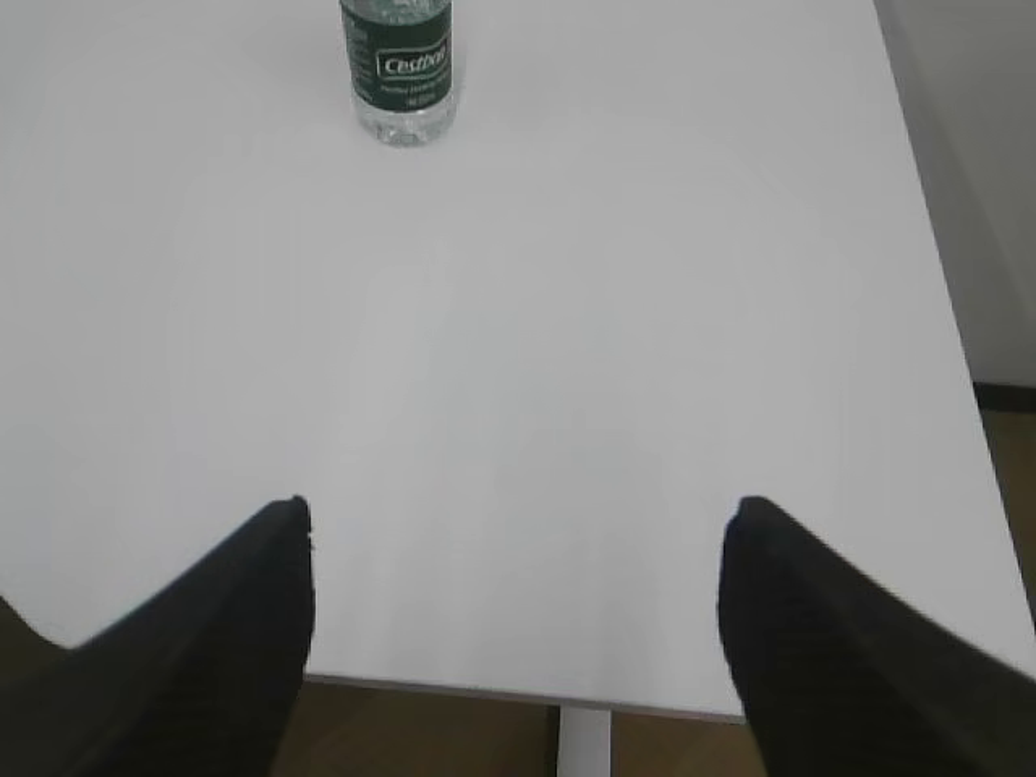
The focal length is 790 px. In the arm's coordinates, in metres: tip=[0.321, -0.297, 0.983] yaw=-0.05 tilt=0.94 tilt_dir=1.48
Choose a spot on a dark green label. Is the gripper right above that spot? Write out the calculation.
Dark green label: at (400, 63)
Going straight down, the gripper lands at: (476, 697)
Gap right in the image ≈ -0.043 m
Gap up in the image ≈ 0.303 m
Image right, in the arm's axes = (cos(yaw), sin(yaw)) = (cos(-0.05), sin(-0.05)) = (0.999, -0.050)
Image up, in the arm's axes = (-sin(yaw), cos(yaw)) = (0.050, 0.999)
Move = gap right * image right + gap up * image up = -0.043 * (0.999, -0.050) + 0.303 * (0.050, 0.999) = (-0.028, 0.305) m
Goal = tip + move = (0.321, -0.297) + (-0.028, 0.305) = (0.293, 0.008) m
Length of the move = sqrt((-0.028)^2 + 0.305^2) = 0.306 m
Lined up (within 0.02 m)? 0.306 >= 0.02, so no
